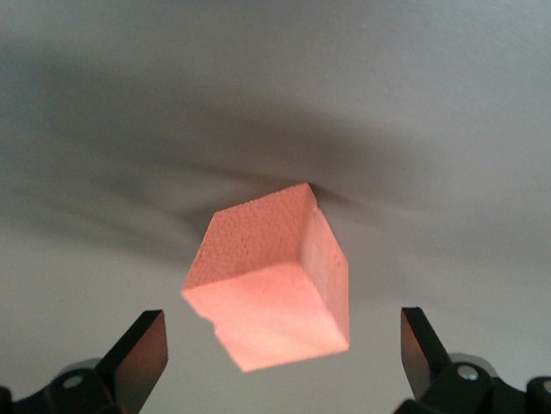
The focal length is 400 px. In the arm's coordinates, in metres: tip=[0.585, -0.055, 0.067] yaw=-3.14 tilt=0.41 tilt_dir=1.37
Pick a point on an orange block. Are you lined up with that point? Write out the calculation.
Orange block: pixel (268, 277)
Spot straight below the gripper: (288, 291)
Offset right in the image ~ -0.009 m
Offset up in the image ~ 0.007 m
Image right, in the arm's axes = (cos(yaw), sin(yaw)) = (cos(-3.14), sin(-3.14)) = (-1.000, -0.002)
Image up, in the arm's axes = (-sin(yaw), cos(yaw)) = (0.002, -1.000)
Move = offset right * image right + offset up * image up = -0.009 * (-1.000, -0.002) + 0.007 * (0.002, -1.000) = (0.009, -0.007) m
Goal = tip + move = (0.585, -0.055) + (0.009, -0.007) = (0.594, -0.062) m
Distance to move = sqrt(0.009**2 + (-0.007)**2) = 0.011 m
Lined up (within 0.02 m)? 0.011 < 0.02, so yes
